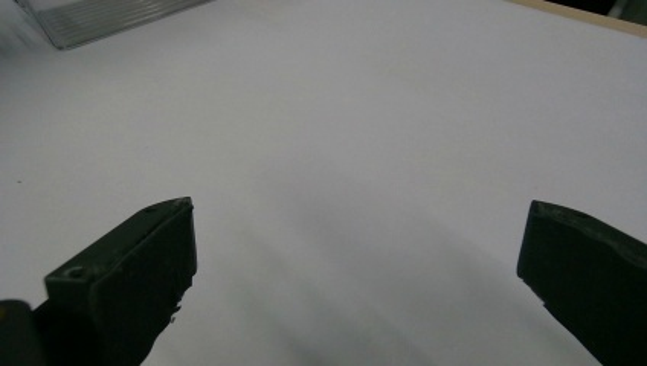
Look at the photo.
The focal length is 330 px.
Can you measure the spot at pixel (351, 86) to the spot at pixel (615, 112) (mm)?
180 mm

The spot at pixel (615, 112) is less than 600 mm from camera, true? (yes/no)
yes

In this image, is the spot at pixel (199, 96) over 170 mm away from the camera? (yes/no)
yes

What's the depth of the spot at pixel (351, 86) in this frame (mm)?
245 mm

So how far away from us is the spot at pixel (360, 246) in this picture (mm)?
157 mm

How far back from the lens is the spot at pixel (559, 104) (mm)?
229 mm

